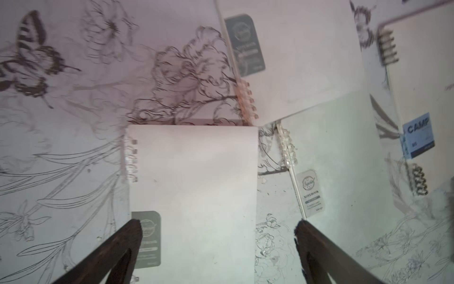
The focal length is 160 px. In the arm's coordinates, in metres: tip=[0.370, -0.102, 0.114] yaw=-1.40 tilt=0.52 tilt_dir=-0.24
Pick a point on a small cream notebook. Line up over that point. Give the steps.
Small cream notebook: pixel (191, 167)
Where the gripper would land: (201, 184)
Offset right in the image: about -0.012 m
Offset up in the image: about 0.020 m
Image right, in the arm's axes = (cos(yaw), sin(yaw)) = (cos(-1.40), sin(-1.40)) = (0.170, -0.985)
Image up, in the arm's axes = (-sin(yaw), cos(yaw)) = (0.985, 0.170)
Move = offset right * image right + offset up * image up = -0.012 * (0.170, -0.985) + 0.020 * (0.985, 0.170) = (0.018, 0.015) m
Goal = tip + move = (0.370, -0.102) + (0.018, 0.015) = (0.388, -0.087) m
Distance to move = sqrt(0.018^2 + 0.015^2) = 0.023 m
Lined up to begin with (within 0.02 m)? 0.023 >= 0.02, so no
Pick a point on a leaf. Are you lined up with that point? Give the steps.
Leaf: pixel (38, 221)
Where the gripper would land: (201, 184)
Offset right in the image: about -0.164 m
Offset up in the image: about -0.027 m
Image right, in the arm's axes = (cos(yaw), sin(yaw)) = (cos(-1.40), sin(-1.40)) = (0.170, -0.985)
Image up, in the arm's axes = (-sin(yaw), cos(yaw)) = (0.985, 0.170)
Move = offset right * image right + offset up * image up = -0.164 * (0.170, -0.985) + (-0.027) * (0.985, 0.170) = (-0.054, 0.157) m
Goal = tip + move = (0.370, -0.102) + (-0.054, 0.157) = (0.316, 0.055) m
Distance to move = sqrt((-0.054)^2 + 0.157^2) = 0.166 m
Lined up (within 0.02 m)? 0.166 >= 0.02, so no
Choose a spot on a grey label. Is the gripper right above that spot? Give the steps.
Grey label: pixel (149, 256)
Where the gripper would land: (201, 184)
Offset right in the image: about -0.060 m
Offset up in the image: about -0.076 m
Image right, in the arm's axes = (cos(yaw), sin(yaw)) = (cos(-1.40), sin(-1.40)) = (0.170, -0.985)
Image up, in the arm's axes = (-sin(yaw), cos(yaw)) = (0.985, 0.170)
Move = offset right * image right + offset up * image up = -0.060 * (0.170, -0.985) + (-0.076) * (0.985, 0.170) = (-0.085, 0.046) m
Goal = tip + move = (0.370, -0.102) + (-0.085, 0.046) = (0.285, -0.056) m
Distance to move = sqrt((-0.085)^2 + 0.046^2) = 0.097 m
Lined up (within 0.02 m)? 0.097 >= 0.02, so no
